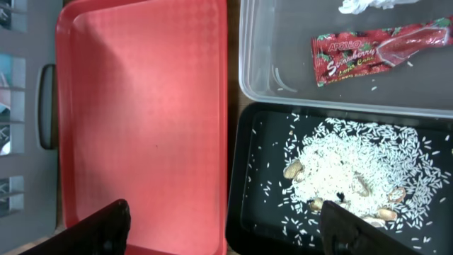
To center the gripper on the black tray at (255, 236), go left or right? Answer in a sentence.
Aligning the TCP with the black tray at (255, 236) requires a shift to the right.
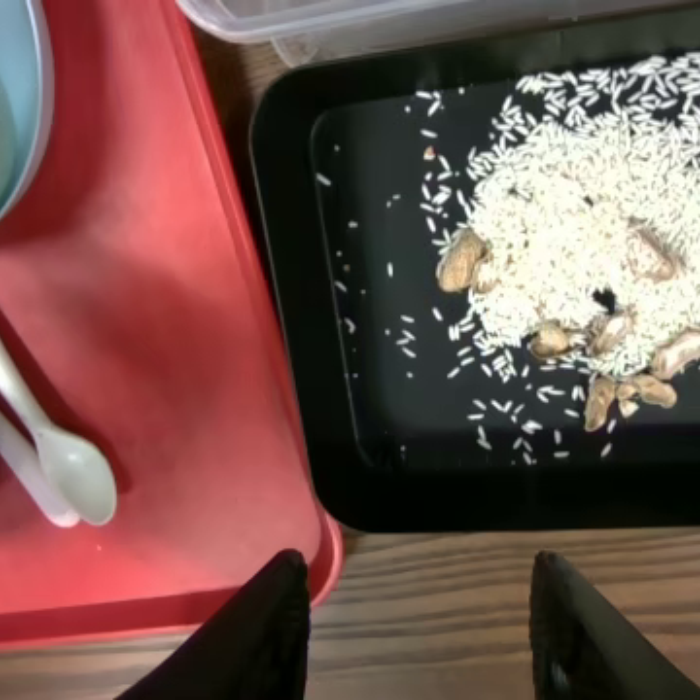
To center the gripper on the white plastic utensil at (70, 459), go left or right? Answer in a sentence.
Aligning the TCP with the white plastic utensil at (70, 459) requires a shift to the left.
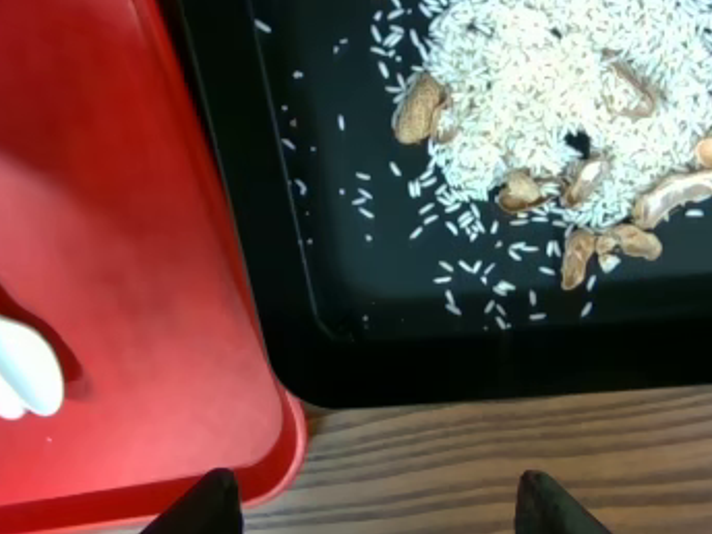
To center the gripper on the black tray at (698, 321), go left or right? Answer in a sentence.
Aligning the TCP with the black tray at (698, 321) requires a shift to the right.
